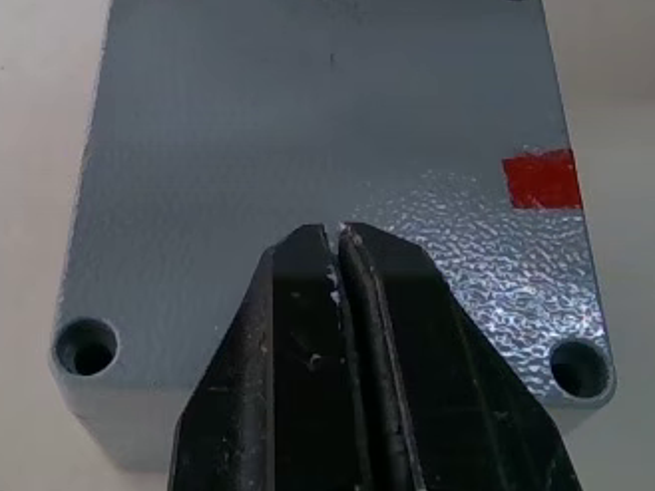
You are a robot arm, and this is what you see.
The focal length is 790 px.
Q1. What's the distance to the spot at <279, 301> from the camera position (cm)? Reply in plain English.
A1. The estimated depth of the spot at <279, 301> from the camera is 7.9cm.

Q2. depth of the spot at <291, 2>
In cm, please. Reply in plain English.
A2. The spot at <291, 2> has a depth from the camera of 12.1cm.

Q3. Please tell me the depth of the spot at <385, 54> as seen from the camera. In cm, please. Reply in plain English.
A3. Relative to the camera, the spot at <385, 54> sits at a depth of 11.9cm.

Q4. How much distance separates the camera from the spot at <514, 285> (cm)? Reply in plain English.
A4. The distance between the camera and the spot at <514, 285> comes out to 10.7cm.

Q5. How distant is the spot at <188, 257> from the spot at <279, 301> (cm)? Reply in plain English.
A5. distance from the spot at <279, 301> to the spot at <188, 257> is roughly 2.6cm

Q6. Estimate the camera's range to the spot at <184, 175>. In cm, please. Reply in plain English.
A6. The photo places the spot at <184, 175> at a depth of 10.6cm.

